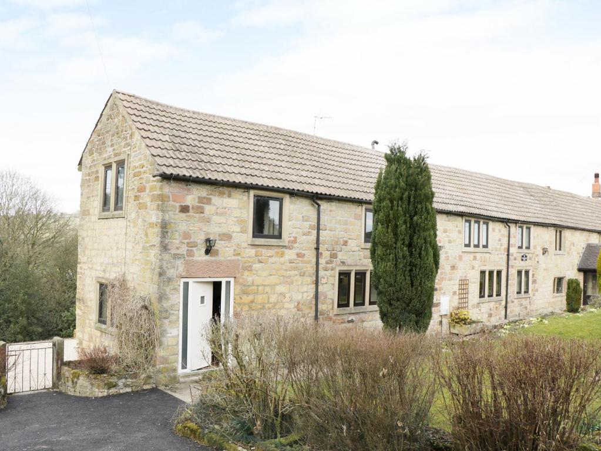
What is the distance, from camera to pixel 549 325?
17.7m

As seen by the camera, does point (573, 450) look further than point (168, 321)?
No

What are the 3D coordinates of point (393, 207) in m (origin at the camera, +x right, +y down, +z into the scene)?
(2.49, -0.50, 13.28)

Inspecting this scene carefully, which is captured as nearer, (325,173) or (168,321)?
(168,321)

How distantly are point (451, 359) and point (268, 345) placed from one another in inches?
109

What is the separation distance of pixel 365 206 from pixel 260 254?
14.1ft

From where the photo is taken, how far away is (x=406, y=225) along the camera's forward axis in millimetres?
13178

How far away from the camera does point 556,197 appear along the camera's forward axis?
28.1m

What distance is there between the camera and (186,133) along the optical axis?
12970 millimetres

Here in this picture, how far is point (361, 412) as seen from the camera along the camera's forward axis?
599 centimetres

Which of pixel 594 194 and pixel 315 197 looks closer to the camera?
pixel 315 197

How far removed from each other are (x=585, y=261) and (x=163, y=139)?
24.1 metres

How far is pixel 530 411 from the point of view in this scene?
510 centimetres

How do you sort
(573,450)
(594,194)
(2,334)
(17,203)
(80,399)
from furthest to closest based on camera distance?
(594,194), (17,203), (2,334), (80,399), (573,450)

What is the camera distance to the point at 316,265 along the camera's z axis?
45.4 ft

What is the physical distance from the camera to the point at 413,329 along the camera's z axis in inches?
517

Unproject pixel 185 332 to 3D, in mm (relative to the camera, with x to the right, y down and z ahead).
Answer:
(-2658, 2461, 11431)

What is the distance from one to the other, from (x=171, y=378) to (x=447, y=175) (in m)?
15.0

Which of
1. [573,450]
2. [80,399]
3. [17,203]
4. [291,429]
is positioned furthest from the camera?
[17,203]

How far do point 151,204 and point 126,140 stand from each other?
7.83 ft

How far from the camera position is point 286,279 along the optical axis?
1315cm

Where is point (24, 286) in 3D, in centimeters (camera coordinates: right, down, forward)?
(-1394, 307, 2501)

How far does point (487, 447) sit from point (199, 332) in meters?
7.66
